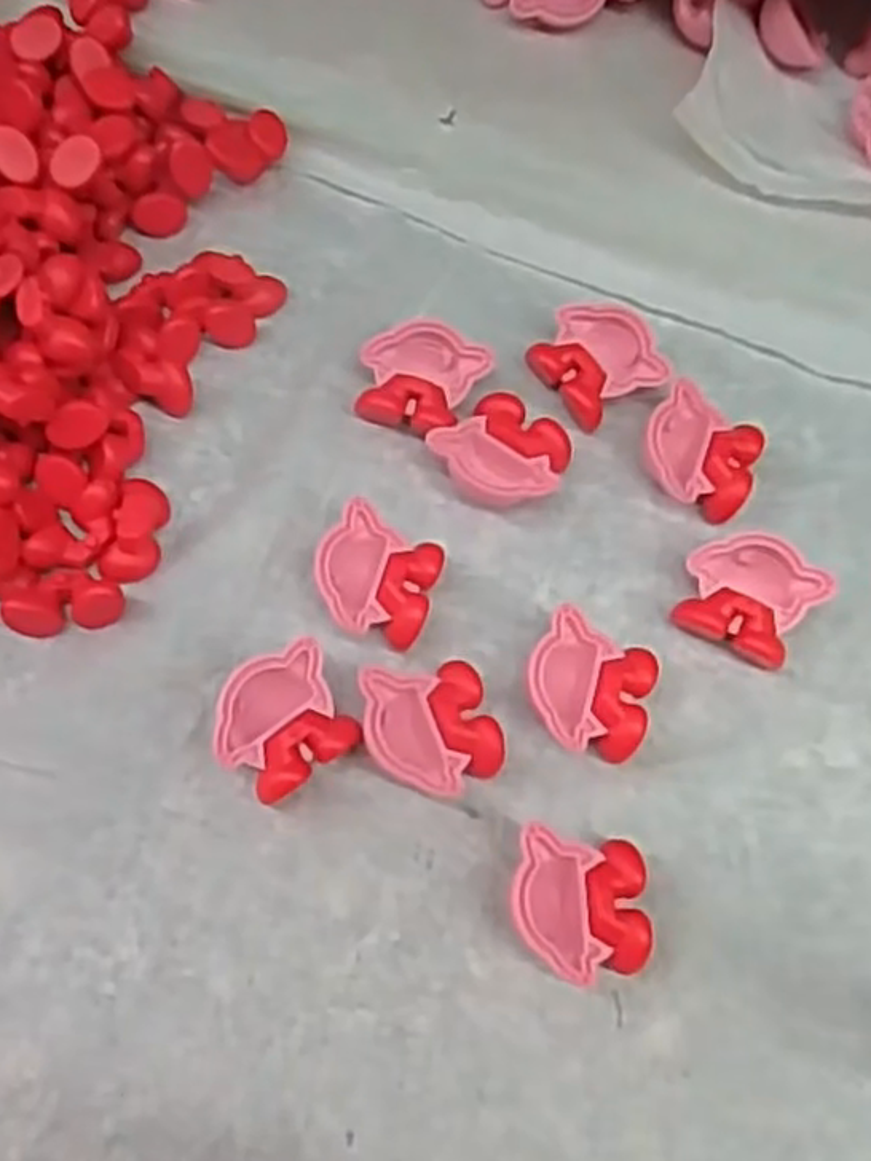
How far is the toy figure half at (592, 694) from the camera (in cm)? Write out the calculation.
Edge pixels: (529, 656), (649, 724)
True size: about 3.7 cm
Size in pixels = sqrt((649 - 529)^2 + (724 - 656)^2) = 138 px
Focal length: about 1080 px
Distance from the camera = focal length * true size / size in pixels = 1080 * 3.7 / 138 = 29.0 cm
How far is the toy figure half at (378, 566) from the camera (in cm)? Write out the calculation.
Edge pixels: (319, 544), (429, 610)
True size: about 3.6 cm
Size in pixels = sqrt((429 - 319)^2 + (610 - 544)^2) = 128 px
Distance from the camera = focal length * true size / size in pixels = 1080 * 3.6 / 128 = 30.4 cm
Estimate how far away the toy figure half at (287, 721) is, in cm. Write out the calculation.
Edge pixels: (219, 761), (327, 684)
True size: about 3.5 cm
Size in pixels = sqrt((327 - 219)^2 + (761 - 684)^2) = 133 px
Distance from the camera = focal length * true size / size in pixels = 1080 * 3.5 / 133 = 28.4 cm
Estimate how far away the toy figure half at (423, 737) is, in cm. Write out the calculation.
Edge pixels: (361, 731), (502, 731)
True size: about 3.7 cm
Size in pixels = 502 - 361 = 141 px
Distance from the camera = focal length * true size / size in pixels = 1080 * 3.7 / 141 = 28.3 cm
